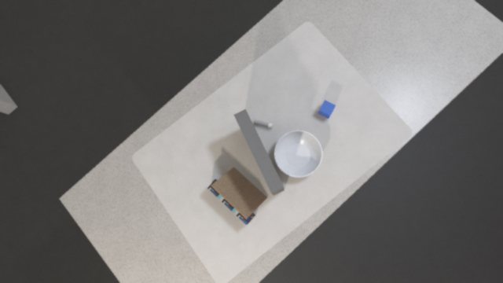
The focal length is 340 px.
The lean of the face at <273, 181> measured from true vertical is 90 degrees.
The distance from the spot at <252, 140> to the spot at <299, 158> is 7.0 in.
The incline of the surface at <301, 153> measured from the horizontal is 0 degrees.
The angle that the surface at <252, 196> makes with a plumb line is 49 degrees.
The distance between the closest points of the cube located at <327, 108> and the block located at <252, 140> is 6.9 in.
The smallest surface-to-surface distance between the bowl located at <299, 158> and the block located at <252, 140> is 0.5 in.
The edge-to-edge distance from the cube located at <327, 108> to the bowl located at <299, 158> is 2.6 in.
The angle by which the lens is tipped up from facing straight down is 13 degrees.
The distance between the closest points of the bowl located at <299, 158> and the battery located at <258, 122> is 1.8 in.
